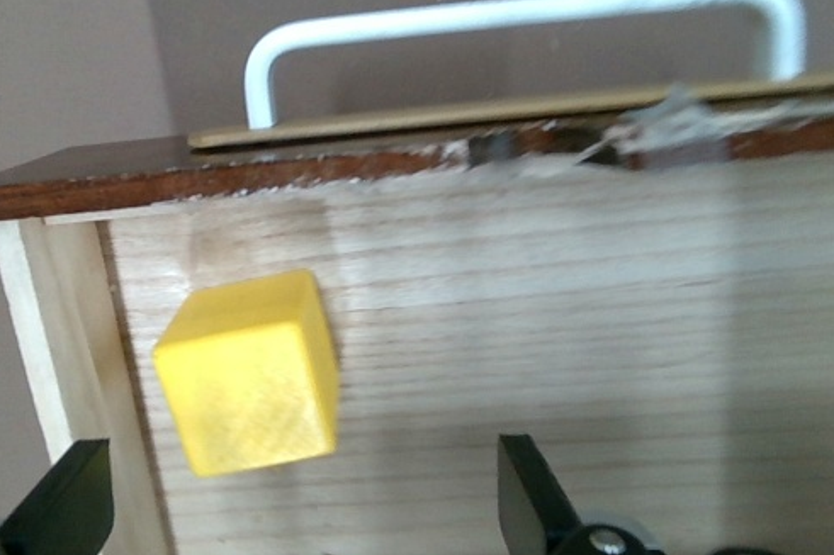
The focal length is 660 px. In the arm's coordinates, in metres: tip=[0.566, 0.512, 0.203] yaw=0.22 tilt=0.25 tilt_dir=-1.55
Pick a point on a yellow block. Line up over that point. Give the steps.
Yellow block: pixel (245, 360)
Where the gripper would land: (318, 358)
Offset right in the image: about -0.021 m
Offset up in the image: about 0.004 m
Image right, in the arm's axes = (cos(yaw), sin(yaw)) = (cos(0.22), sin(0.22)) = (0.976, 0.218)
Image up, in the arm's axes = (-sin(yaw), cos(yaw)) = (-0.218, 0.976)
Move = offset right * image right + offset up * image up = -0.021 * (0.976, 0.218) + 0.004 * (-0.218, 0.976) = (-0.021, -0.001) m
Target = tip + move = (0.566, 0.512) + (-0.021, -0.001) = (0.545, 0.511) m
Length of the move = sqrt((-0.021)^2 + (-0.001)^2) = 0.021 m
Lined up to begin with (within 0.02 m)? 0.021 >= 0.02, so no
